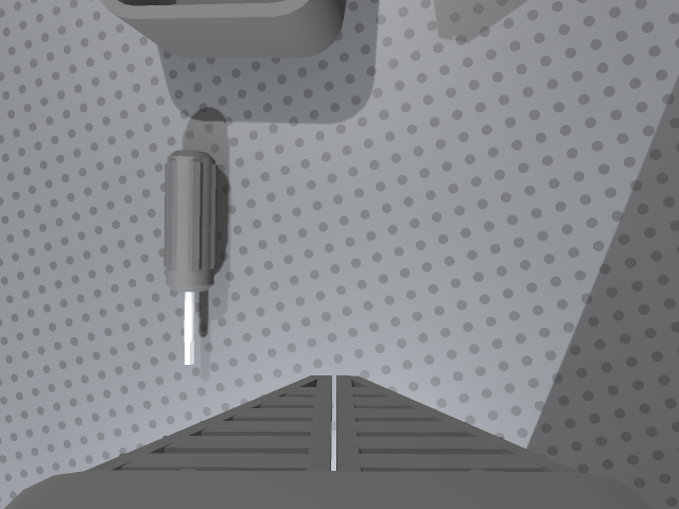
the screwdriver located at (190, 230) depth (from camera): 20 centimeters
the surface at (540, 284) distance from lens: 20 centimeters
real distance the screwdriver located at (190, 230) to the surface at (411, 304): 10 centimeters
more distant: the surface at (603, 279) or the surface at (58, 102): the surface at (58, 102)
